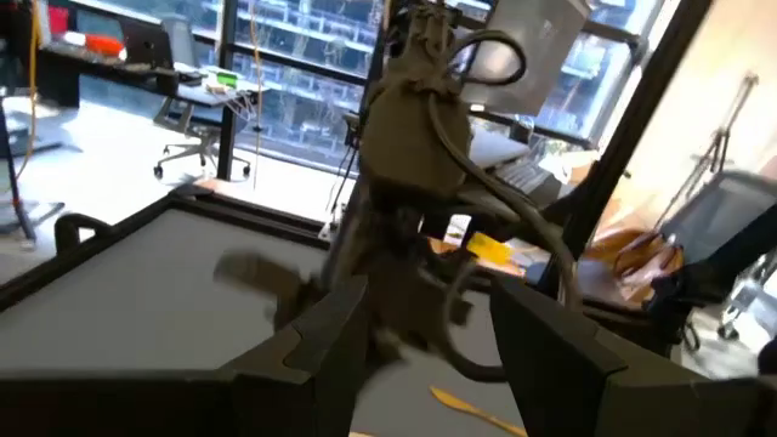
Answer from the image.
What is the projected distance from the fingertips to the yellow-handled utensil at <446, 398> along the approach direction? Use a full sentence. The forward distance from the fingertips along the gripper's pointing direction to the yellow-handled utensil at <446, 398> is 28.7 centimetres.
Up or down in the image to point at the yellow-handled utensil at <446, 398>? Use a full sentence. As shown by the wrist cam, the gripper reaches the yellow-handled utensil at <446, 398> in aim by moving down.
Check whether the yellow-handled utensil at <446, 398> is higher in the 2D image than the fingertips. No.
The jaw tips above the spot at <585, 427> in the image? Yes.
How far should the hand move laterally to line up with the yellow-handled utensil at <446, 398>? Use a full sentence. Seen from the wrist camera, the yellow-handled utensil at <446, 398> is offset from the fingertips by 5.6 centimetres right.
